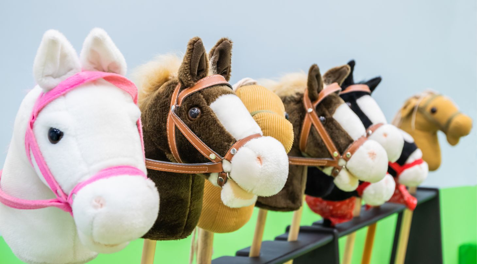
how far apart the brown leather bridle located at (x=194, y=137) and the wooden stick located at (x=258, y=234)
a. 161.3in
b. 19.4in
c. 79.7in
d. 39.4in
Answer: b. 19.4in
Would you say the wooden stick located at (x=258, y=234) is behind the brown leather bridle located at (x=194, y=137), depth-wise, from the camera's view?
a. No
b. Yes
Answer: b. Yes
In three-dimensional space, how far apart are the surface at (x=225, y=151) and the tan corduroy horse head located at (x=269, y=127)?
a. 12.6in
b. 5.9in
Answer: b. 5.9in
The tan corduroy horse head located at (x=269, y=127): how much farther than the surface at (x=74, y=119)?
a. 11.2in
b. 6.1in
c. 3.3in
d. 20.5in
Answer: a. 11.2in
From where the camera stands, is the surface at (x=225, y=151) or the surface at (x=122, y=195) closer?
a. the surface at (x=225, y=151)
b. the surface at (x=122, y=195)
Answer: b. the surface at (x=122, y=195)
Let me know the depth of the surface at (x=287, y=55).
a. 151.7in
b. 84.0in
Answer: b. 84.0in
